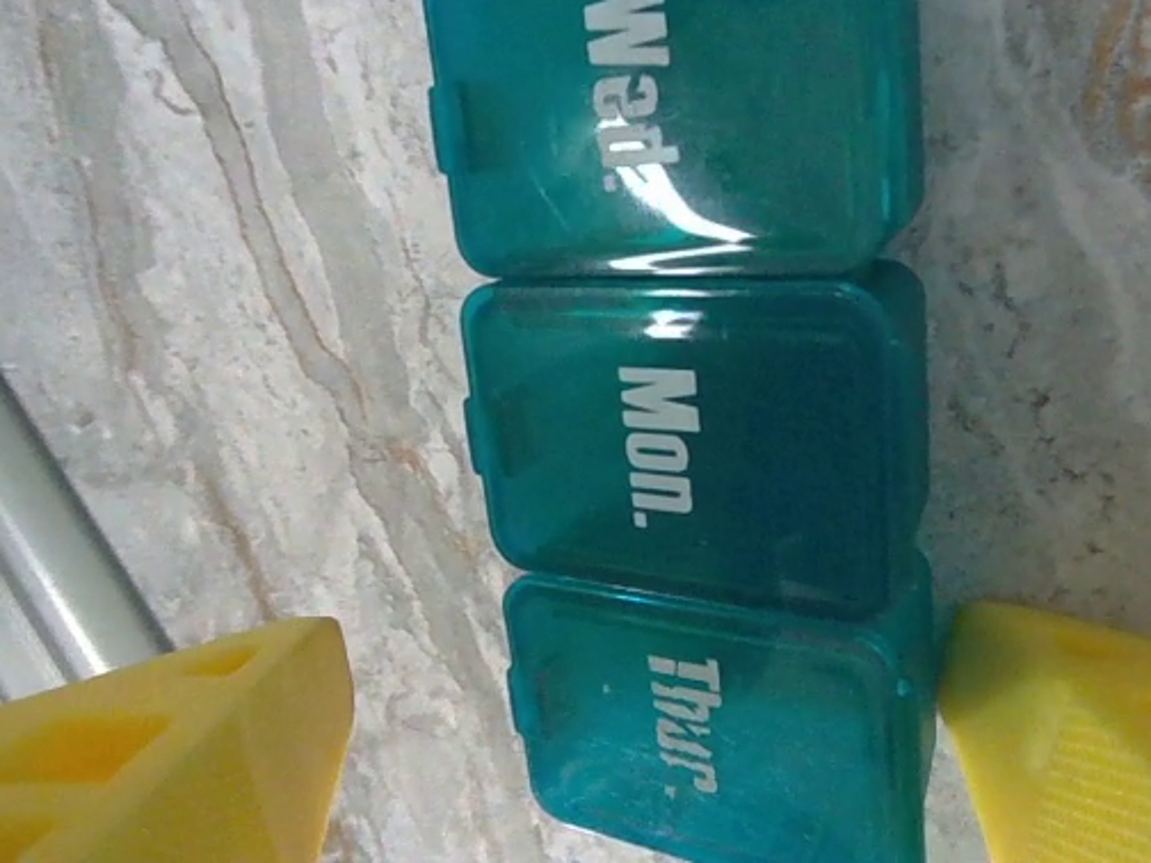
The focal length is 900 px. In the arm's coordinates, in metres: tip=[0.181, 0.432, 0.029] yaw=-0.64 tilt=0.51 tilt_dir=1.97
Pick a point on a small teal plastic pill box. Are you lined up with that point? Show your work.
Small teal plastic pill box: at (677, 87)
Going straight down, the gripper lands at: (652, 653)
Error right in the image ≈ 0.008 m
Error up in the image ≈ 0.057 m
Image right, in the arm's axes = (cos(yaw), sin(yaw)) = (cos(-0.64), sin(-0.64)) = (0.802, -0.597)
Image up, in the arm's axes = (-sin(yaw), cos(yaw)) = (0.597, 0.802)
Move = error right × image right + error up × image up = 0.008 × (0.802, -0.597) + 0.057 × (0.597, 0.802) = (0.040, 0.041) m
New position = tip + move = (0.181, 0.432) + (0.040, 0.041) = (0.221, 0.473) m
Distance to move = √(0.040² + 0.041²) = 0.057 m
Lined up (within 0.02 m)? 0.057 ≥ 0.02, so no
